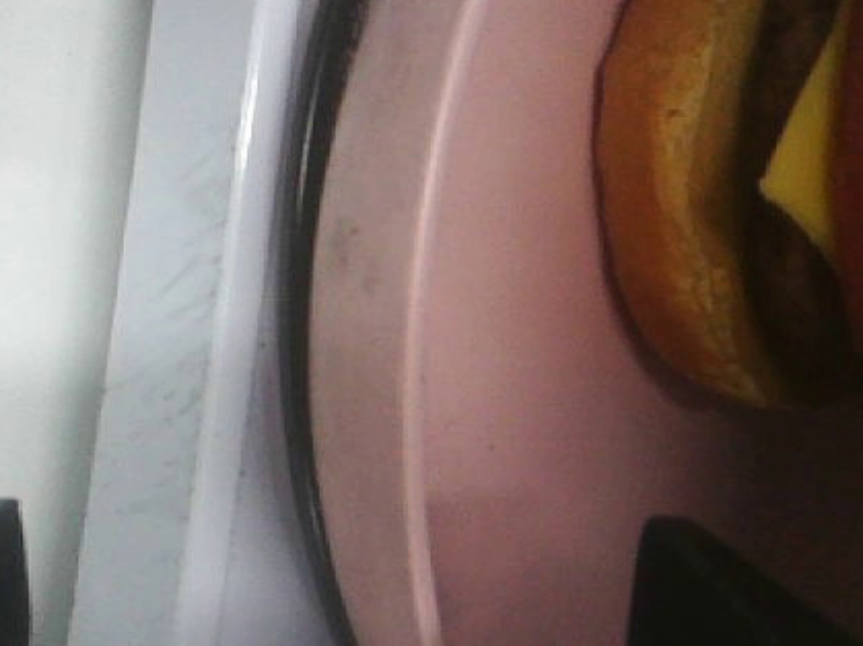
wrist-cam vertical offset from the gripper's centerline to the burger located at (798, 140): 40 mm up.
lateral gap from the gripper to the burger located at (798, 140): 72 mm to the right.
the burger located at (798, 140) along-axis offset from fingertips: 58 mm.
